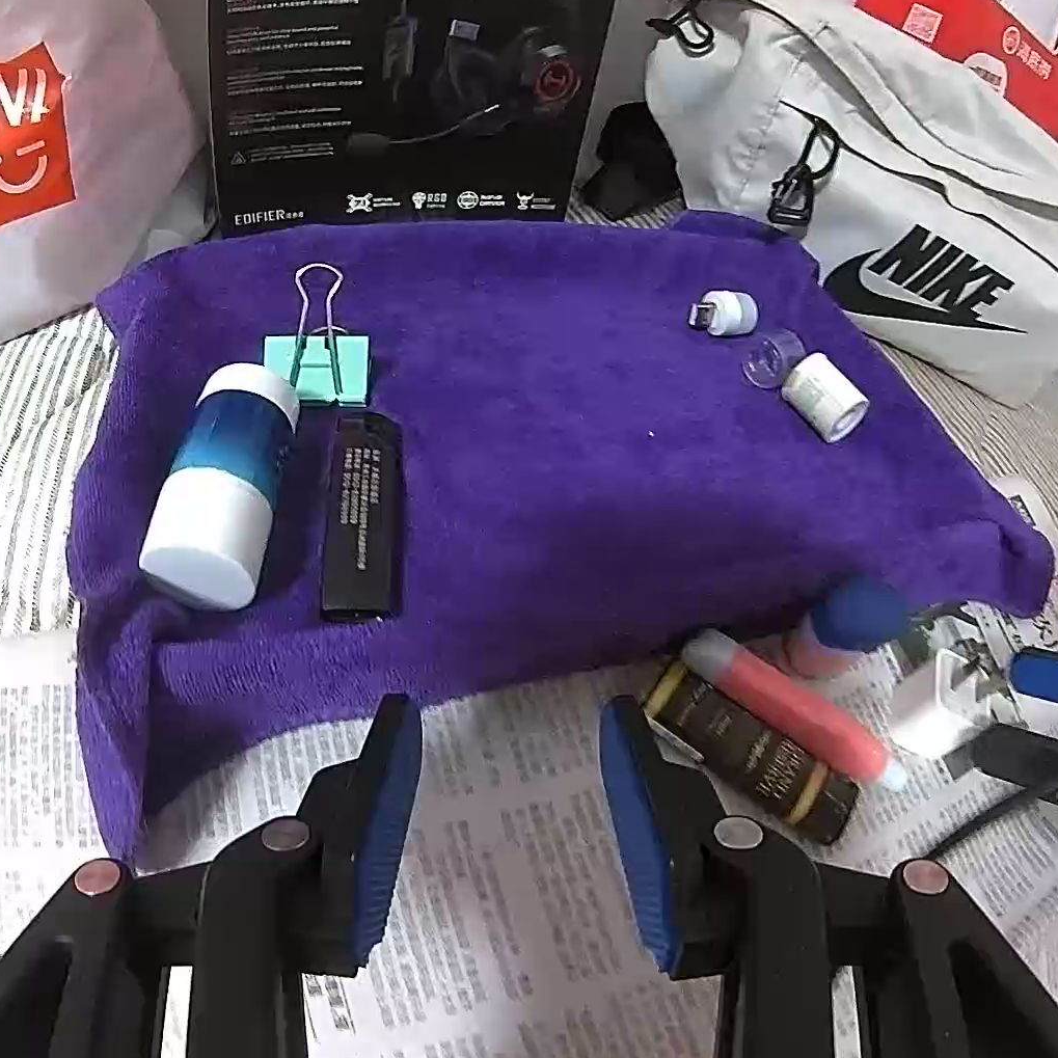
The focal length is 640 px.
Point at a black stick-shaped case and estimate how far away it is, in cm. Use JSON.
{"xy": [363, 520], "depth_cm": 19.1}
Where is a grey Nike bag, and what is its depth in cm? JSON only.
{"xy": [915, 204], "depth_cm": 26.5}
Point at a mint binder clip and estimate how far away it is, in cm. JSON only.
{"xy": [318, 359], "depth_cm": 22.7}
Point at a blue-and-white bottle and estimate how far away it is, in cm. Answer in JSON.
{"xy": [224, 484], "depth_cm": 16.5}
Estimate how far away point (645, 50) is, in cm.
33.3
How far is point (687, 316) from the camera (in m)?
0.304
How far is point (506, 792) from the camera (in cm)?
16.4
